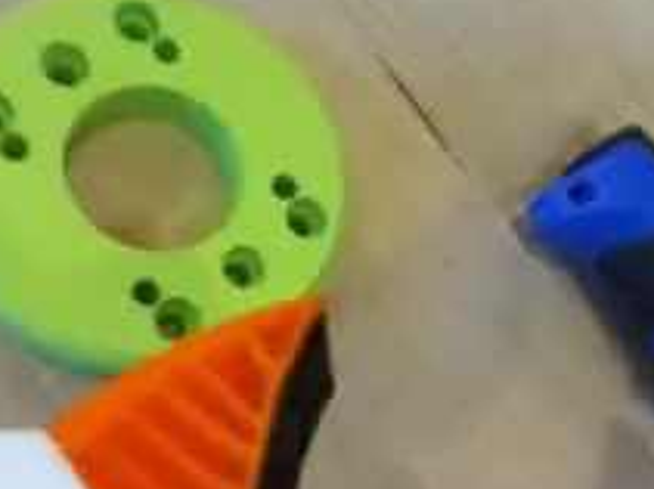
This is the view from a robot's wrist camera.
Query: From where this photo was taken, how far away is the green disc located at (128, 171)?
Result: about 27.7 centimeters
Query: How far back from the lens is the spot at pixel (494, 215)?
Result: about 30.7 centimeters
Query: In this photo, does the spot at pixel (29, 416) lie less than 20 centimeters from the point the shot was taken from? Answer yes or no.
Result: no
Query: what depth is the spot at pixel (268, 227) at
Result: about 26.7 centimeters
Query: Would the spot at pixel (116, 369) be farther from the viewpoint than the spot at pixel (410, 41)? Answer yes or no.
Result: no
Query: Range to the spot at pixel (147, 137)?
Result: about 28.0 centimeters
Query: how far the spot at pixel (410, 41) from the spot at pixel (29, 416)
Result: about 13.5 centimeters
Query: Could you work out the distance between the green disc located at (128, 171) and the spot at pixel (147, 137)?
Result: about 0.9 centimeters
